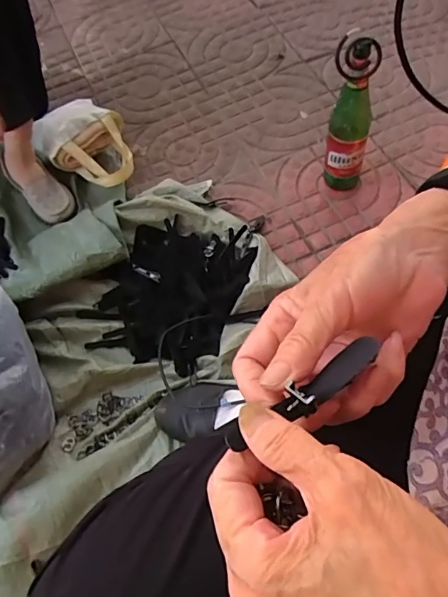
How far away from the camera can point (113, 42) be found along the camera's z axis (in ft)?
3.650

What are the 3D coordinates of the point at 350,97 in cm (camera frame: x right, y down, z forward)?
(20.6, -32.7, 74.3)

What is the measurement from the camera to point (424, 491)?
25.7cm

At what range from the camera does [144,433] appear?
0.691 metres

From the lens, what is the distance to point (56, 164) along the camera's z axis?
0.896 meters

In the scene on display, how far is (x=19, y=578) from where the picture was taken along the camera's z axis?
59.0 cm

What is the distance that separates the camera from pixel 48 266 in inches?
31.38

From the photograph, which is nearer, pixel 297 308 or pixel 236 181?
pixel 297 308

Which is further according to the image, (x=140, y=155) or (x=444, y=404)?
(x=140, y=155)

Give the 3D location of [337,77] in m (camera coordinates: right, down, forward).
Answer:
(0.257, -0.502, 1.037)

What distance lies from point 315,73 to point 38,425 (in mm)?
941

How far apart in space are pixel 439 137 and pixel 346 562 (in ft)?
3.184

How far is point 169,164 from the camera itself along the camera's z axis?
3.179ft

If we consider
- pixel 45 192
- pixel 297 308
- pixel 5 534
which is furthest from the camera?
pixel 45 192

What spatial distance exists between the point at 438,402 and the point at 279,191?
695 mm

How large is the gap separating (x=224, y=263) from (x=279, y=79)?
52.8cm

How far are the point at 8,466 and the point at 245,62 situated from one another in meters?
0.984

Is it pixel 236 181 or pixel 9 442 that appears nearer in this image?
pixel 9 442

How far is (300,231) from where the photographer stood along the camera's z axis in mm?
868

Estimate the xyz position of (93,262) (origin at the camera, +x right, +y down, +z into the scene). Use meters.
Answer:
(-0.223, -0.061, 0.782)

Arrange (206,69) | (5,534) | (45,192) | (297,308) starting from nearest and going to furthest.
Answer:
(297,308), (5,534), (45,192), (206,69)

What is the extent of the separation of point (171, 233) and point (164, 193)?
0.334ft

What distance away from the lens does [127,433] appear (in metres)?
0.690
